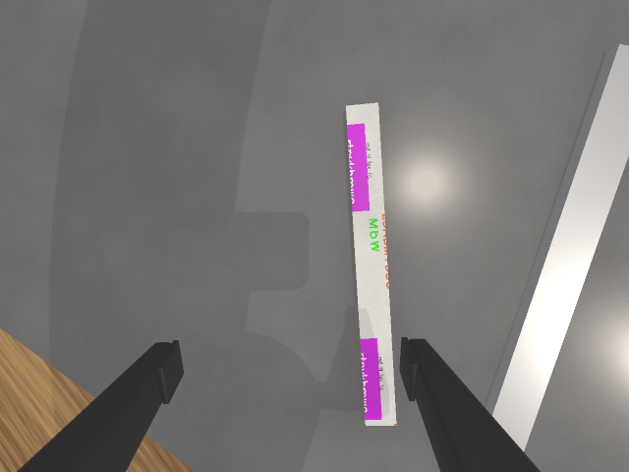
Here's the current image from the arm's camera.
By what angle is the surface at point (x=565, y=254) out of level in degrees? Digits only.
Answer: 0
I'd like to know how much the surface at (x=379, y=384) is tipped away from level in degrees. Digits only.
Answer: 0
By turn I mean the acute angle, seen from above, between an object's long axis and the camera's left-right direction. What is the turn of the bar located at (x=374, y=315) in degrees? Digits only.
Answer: 86
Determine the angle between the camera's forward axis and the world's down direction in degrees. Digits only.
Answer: 7
